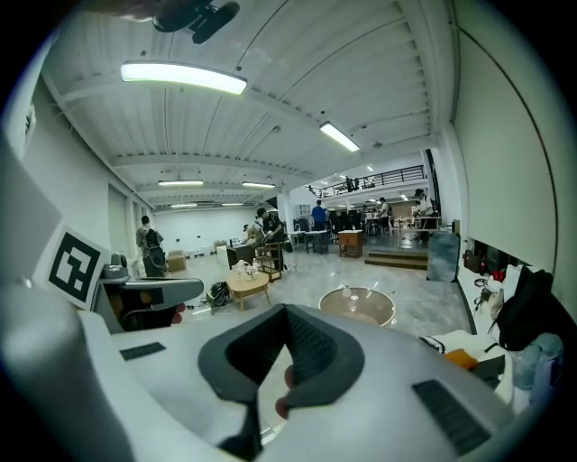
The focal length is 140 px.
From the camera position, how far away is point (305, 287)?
225.5 centimetres

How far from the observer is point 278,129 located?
6.624 ft

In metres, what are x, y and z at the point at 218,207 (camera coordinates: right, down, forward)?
(-3.000, -1.251, 5.461)

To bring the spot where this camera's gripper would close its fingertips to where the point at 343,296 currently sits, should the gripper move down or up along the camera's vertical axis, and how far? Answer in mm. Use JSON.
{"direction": "down", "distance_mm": 494}

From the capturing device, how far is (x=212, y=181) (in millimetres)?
3984

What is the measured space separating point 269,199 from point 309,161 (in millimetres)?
2833

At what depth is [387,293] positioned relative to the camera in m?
1.617

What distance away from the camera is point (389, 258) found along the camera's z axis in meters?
2.728

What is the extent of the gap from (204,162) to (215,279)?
269.5cm

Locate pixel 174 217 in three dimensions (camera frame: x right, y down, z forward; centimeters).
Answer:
(-469.7, -75.0, 466.5)

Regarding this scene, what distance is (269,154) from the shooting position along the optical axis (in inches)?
113.85

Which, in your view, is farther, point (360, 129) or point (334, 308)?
point (360, 129)

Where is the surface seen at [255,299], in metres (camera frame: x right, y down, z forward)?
(-0.509, 0.992, 2.003)

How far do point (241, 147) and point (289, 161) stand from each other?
1.388 metres

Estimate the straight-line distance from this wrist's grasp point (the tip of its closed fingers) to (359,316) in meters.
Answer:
1.242

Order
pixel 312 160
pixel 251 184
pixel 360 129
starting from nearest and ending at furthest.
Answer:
pixel 360 129
pixel 312 160
pixel 251 184

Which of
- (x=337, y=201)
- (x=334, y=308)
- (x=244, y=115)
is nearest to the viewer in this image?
(x=334, y=308)

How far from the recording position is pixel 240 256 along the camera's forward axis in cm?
281.2

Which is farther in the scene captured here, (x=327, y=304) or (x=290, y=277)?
(x=290, y=277)

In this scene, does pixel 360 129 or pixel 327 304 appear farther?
pixel 360 129

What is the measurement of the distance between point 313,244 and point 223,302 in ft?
11.946

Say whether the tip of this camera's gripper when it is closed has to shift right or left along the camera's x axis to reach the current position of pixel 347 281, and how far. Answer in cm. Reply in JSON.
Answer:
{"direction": "right", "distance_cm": 107.6}

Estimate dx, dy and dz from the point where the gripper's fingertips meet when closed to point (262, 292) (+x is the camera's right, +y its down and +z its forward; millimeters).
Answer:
(-421, 912, 2092)

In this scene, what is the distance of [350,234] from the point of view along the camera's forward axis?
11.387 feet

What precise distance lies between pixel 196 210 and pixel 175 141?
13.013ft

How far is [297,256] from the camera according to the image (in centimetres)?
440.2

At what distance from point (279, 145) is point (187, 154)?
193.7 centimetres
